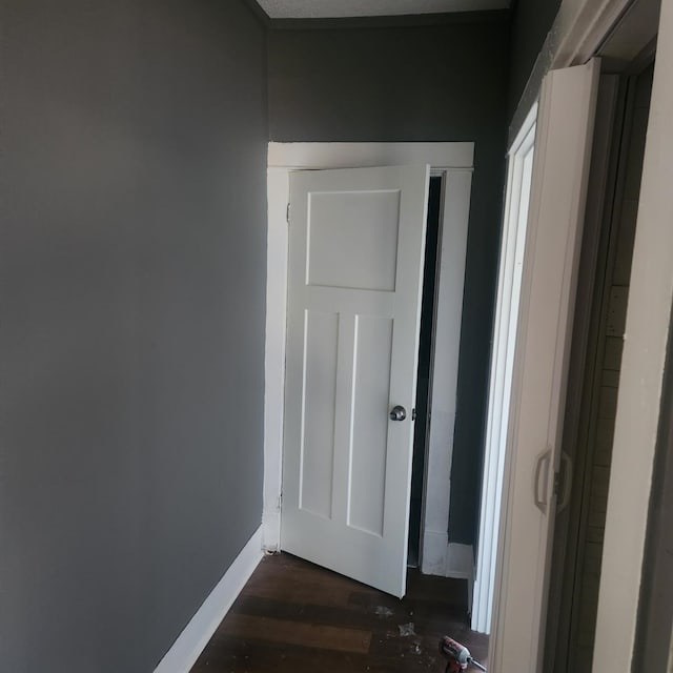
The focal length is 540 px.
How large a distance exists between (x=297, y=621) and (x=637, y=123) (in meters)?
2.22

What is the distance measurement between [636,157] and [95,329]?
4.62 feet

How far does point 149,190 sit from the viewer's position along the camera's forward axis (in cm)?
161

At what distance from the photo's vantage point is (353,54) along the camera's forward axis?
2.52 m

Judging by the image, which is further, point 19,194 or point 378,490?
point 378,490

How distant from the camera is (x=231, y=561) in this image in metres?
2.44

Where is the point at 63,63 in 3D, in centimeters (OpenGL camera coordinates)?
(-62, 62, -122)

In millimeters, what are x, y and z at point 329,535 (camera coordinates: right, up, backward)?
(-35, -1010, -2711)

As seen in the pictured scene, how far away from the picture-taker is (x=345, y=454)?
2.62m

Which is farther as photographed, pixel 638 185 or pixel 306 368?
pixel 306 368

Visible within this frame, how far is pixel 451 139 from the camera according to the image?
248 centimetres

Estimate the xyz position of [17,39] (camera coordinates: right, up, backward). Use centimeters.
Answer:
(-65, 60, -109)

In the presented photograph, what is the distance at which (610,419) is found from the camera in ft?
4.47

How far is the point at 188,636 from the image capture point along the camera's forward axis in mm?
2016

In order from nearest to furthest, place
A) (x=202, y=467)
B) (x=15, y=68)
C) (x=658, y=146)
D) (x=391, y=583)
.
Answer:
(x=658, y=146)
(x=15, y=68)
(x=202, y=467)
(x=391, y=583)

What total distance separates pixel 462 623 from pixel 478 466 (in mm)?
686

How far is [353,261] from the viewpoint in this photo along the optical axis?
8.25 feet

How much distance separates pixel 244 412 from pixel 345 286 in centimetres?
77

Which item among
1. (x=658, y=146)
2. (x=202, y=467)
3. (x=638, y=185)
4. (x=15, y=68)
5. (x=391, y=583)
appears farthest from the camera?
(x=391, y=583)

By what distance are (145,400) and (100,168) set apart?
0.68 m

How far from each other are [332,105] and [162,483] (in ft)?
6.14

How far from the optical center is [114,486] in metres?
1.50

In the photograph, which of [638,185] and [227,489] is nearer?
[638,185]
